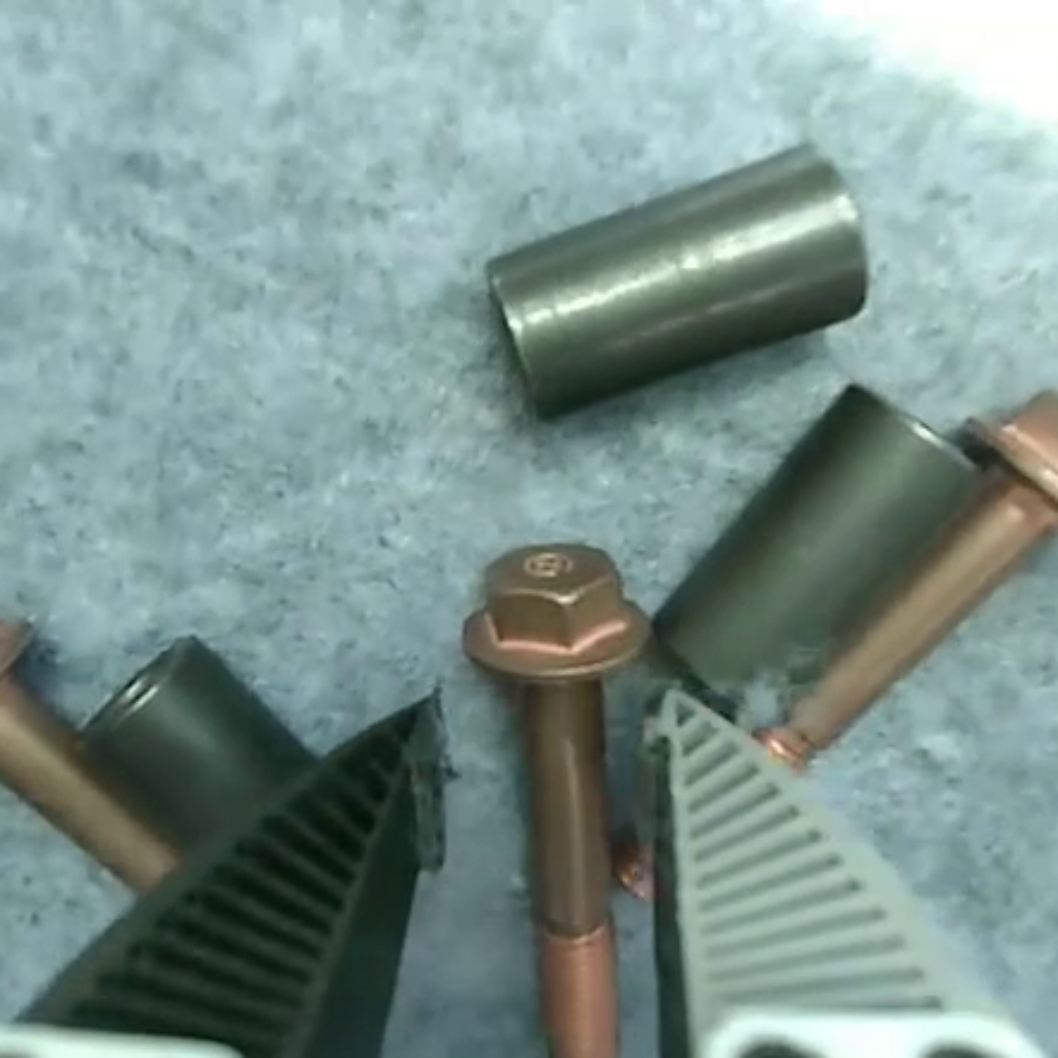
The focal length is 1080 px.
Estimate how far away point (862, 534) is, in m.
0.115
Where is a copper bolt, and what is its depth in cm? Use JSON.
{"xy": [558, 721], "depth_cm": 12.3}
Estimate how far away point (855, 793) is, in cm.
14.0
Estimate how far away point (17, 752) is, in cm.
12.1
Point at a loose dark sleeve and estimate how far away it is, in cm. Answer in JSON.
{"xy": [678, 274], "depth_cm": 10.6}
